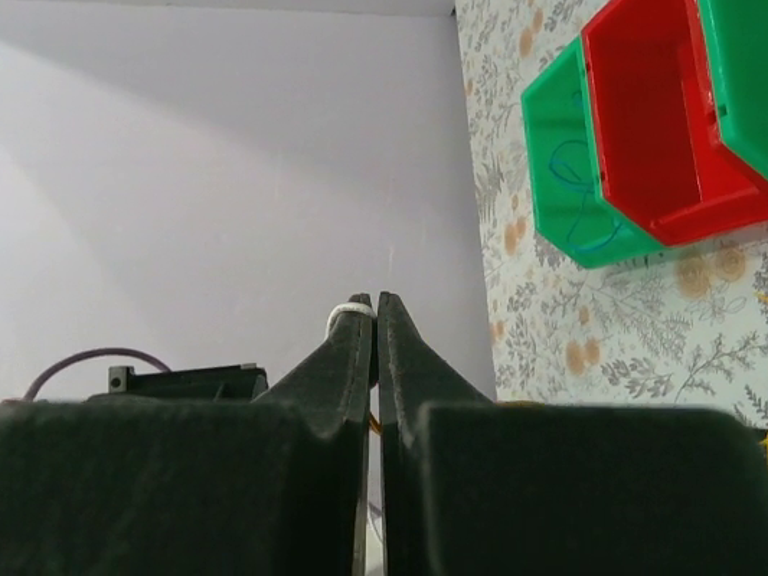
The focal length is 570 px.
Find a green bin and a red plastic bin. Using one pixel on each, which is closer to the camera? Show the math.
Green bin: pixel (574, 216), depth ≈ 53.7 cm
Red plastic bin: pixel (673, 179), depth ≈ 42.4 cm
Depths: 42.4 < 53.7
Closer: red plastic bin
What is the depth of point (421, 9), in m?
1.06
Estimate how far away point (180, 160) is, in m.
0.92
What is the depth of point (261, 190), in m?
0.93
